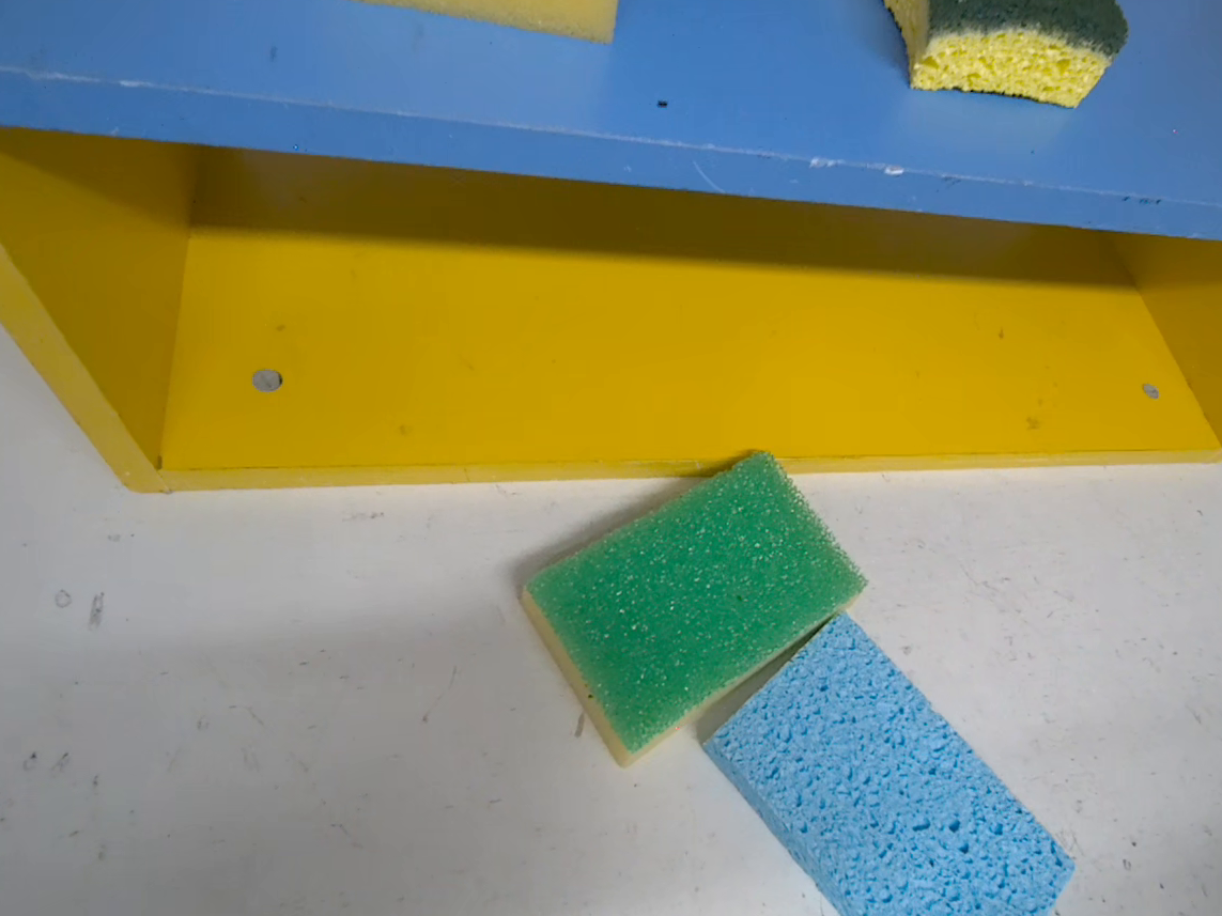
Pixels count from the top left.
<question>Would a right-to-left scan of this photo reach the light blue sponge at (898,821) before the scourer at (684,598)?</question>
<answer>Yes</answer>
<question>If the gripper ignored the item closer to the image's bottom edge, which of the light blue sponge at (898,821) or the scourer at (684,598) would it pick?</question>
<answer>The scourer</answer>
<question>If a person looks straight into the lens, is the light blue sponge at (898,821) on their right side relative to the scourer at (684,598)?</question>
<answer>No</answer>
